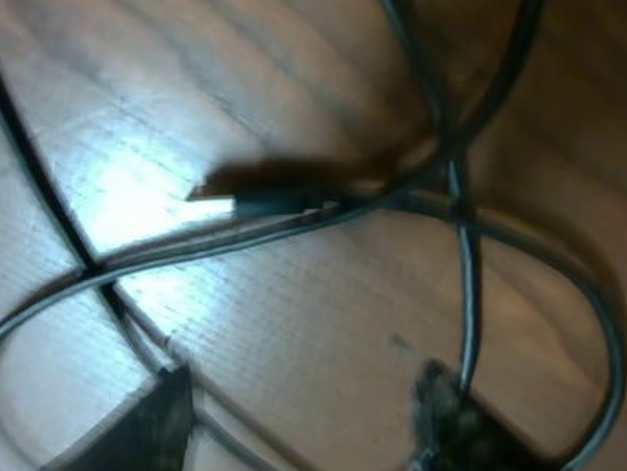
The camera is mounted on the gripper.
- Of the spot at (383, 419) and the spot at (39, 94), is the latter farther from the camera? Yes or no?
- No.
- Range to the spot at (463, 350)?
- 15.0 cm.
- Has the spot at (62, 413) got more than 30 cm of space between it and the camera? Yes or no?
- No.
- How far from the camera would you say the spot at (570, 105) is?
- 11.8 cm.
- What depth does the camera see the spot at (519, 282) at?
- 13.9 cm.
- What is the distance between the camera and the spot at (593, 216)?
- 13.0 cm.
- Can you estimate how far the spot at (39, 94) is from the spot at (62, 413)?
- 11.6 cm.
